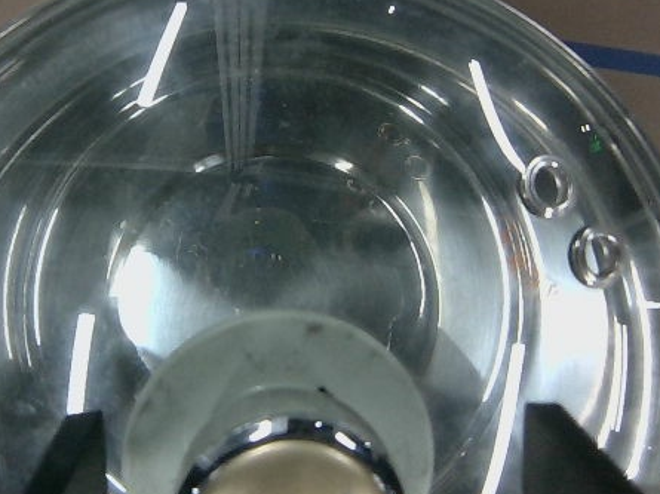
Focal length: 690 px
<question>To aim the TCP right at the lid at (223, 134), is that up or down in the image?</question>
<answer>up</answer>
<question>The lid at (223, 134) sideways from the fingers: how far? (Unit: centimeters)</question>
<answer>left by 2.5 centimetres</answer>
<question>Checking: how far is the lid at (223, 134) from my camera right now? (Unit: centimeters)</question>
<answer>25.3 centimetres</answer>
